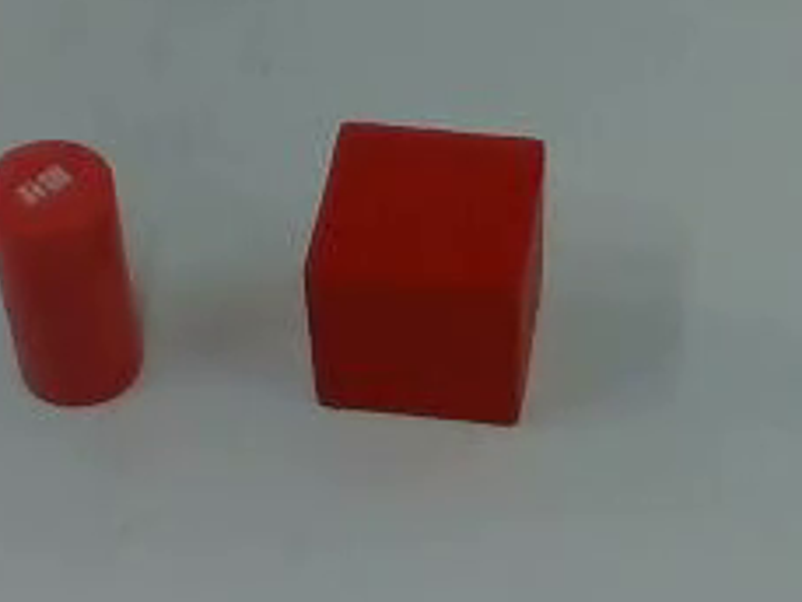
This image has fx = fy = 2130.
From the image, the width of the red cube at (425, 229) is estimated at 49 mm.
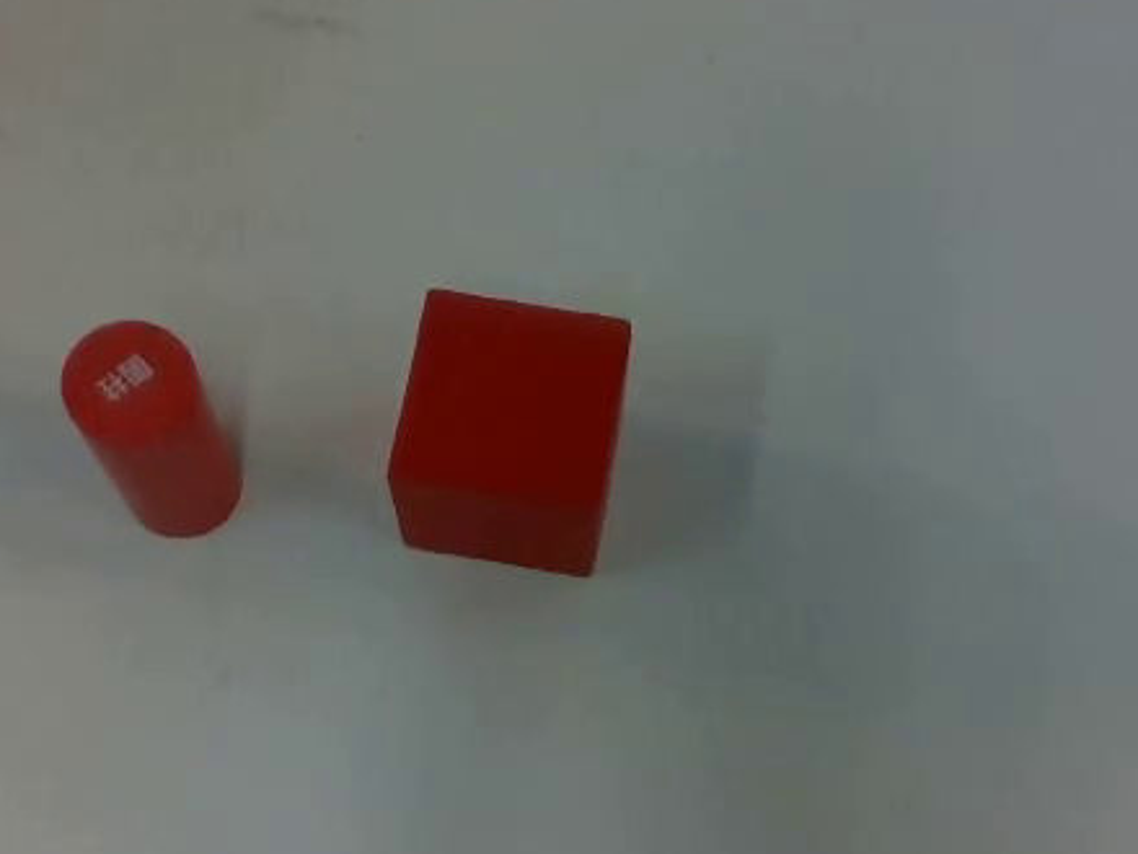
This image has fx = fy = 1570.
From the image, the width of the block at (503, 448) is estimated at 47 mm.
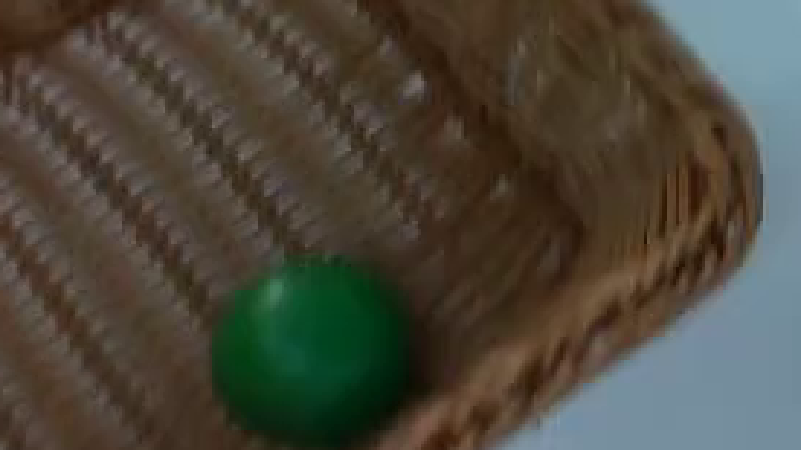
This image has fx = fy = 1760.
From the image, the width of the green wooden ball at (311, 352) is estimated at 56 mm.
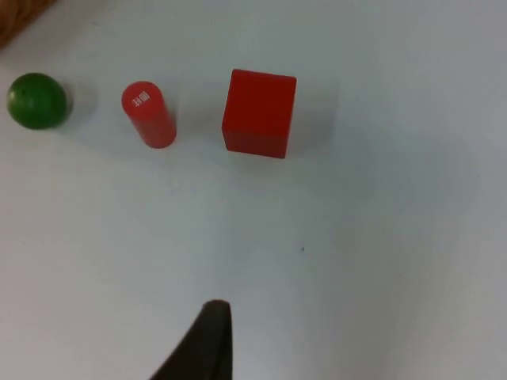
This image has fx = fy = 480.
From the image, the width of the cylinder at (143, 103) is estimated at 26 mm.
